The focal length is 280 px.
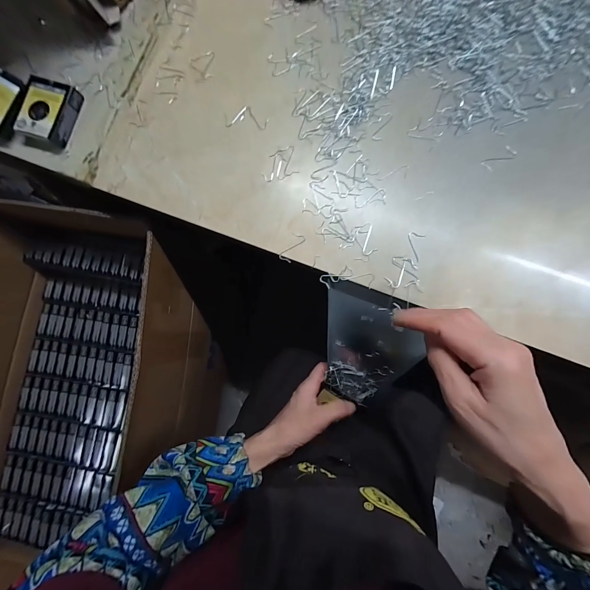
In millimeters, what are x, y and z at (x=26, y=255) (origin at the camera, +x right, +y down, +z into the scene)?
(-494, -73, 512)

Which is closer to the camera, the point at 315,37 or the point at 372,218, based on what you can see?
the point at 372,218

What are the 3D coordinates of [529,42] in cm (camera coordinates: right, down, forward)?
(26.1, -28.0, 30.1)

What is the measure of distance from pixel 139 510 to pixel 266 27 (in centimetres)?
56.4

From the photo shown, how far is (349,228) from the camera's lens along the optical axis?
299mm

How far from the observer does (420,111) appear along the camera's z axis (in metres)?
0.31

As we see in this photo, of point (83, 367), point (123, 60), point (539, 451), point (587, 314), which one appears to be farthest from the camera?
point (83, 367)

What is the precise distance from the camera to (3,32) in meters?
0.37

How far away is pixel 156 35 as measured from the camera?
0.35 m

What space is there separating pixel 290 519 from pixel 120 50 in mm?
557

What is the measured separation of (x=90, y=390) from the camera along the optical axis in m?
0.55

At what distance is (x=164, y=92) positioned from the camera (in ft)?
1.11

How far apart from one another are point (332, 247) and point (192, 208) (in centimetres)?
16.7

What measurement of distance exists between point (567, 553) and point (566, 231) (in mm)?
277

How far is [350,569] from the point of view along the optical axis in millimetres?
184

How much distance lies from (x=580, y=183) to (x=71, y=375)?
0.84 meters

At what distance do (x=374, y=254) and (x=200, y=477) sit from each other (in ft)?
0.96

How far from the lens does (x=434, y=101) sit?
1.003ft

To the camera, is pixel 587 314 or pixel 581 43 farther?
pixel 581 43

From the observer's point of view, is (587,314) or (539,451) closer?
(539,451)

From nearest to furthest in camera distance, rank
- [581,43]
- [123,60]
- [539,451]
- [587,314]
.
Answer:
1. [539,451]
2. [587,314]
3. [581,43]
4. [123,60]

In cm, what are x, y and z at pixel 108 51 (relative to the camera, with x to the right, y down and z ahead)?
(-23.9, -31.2, 35.4)

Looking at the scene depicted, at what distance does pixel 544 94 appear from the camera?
0.30m
